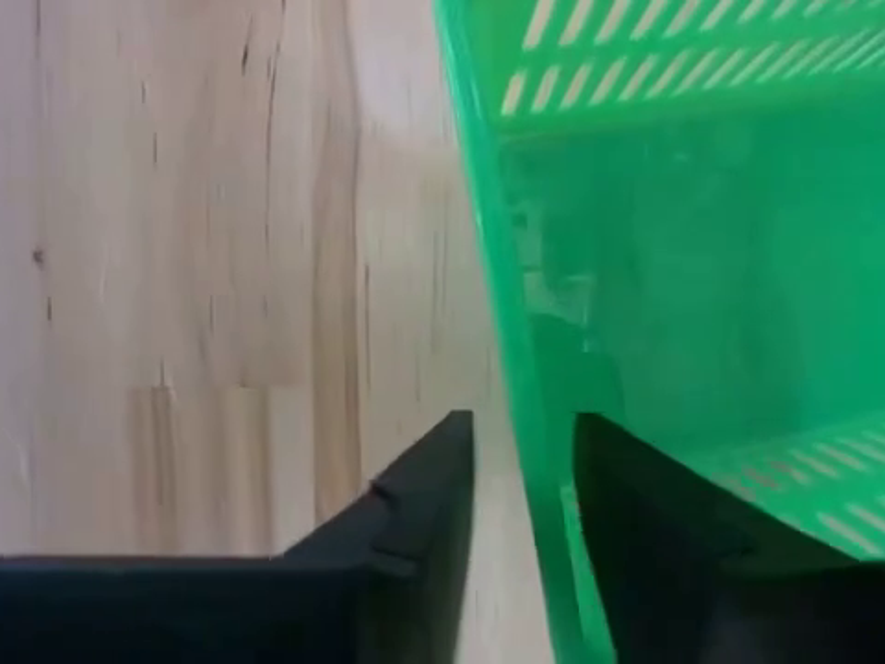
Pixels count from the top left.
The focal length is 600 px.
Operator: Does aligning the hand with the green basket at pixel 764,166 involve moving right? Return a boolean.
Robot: true
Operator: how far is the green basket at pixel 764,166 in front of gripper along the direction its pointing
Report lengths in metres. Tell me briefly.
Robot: The axial distance from the jaws to the green basket at pixel 764,166 is 0.058m.
